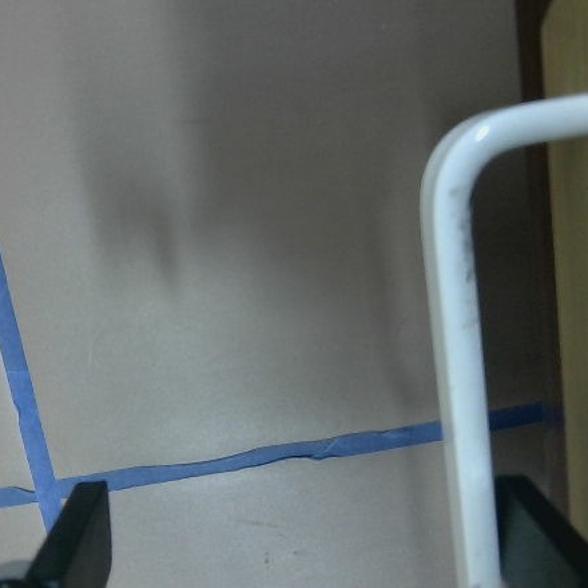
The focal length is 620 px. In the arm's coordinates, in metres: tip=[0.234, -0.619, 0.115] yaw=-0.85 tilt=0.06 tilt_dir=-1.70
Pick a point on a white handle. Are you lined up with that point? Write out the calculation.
White handle: at (456, 346)
Spot straight below the gripper: (265, 354)
Error right in the picture ≈ 0.028 m
Error up in the picture ≈ 0.047 m
Picture right, in the arm's axes = (cos(yaw), sin(yaw)) = (cos(-0.85), sin(-0.85)) = (0.660, -0.751)
Picture up, in the arm's axes = (-sin(yaw), cos(yaw)) = (0.751, 0.660)
Move = error right · picture right + error up · picture up = 0.028 · (0.660, -0.751) + 0.047 · (0.751, 0.660) = (0.054, 0.010) m
New position = tip + move = (0.234, -0.619) + (0.054, 0.010) = (0.288, -0.609) m
Distance to move = √(0.054² + 0.010²) = 0.055 m
Lined up (within 0.02 m)? 0.055 ≥ 0.02, so no
